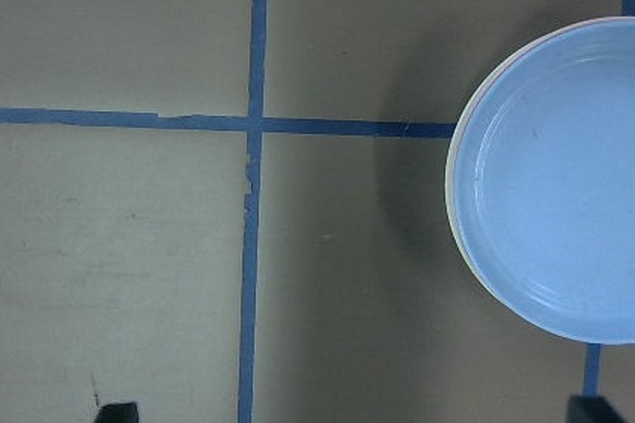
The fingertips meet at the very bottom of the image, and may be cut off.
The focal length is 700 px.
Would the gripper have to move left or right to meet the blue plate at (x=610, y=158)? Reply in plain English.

Right, as far as I can tell.

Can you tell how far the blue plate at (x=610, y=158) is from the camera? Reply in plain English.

The depth is 18.1 inches.

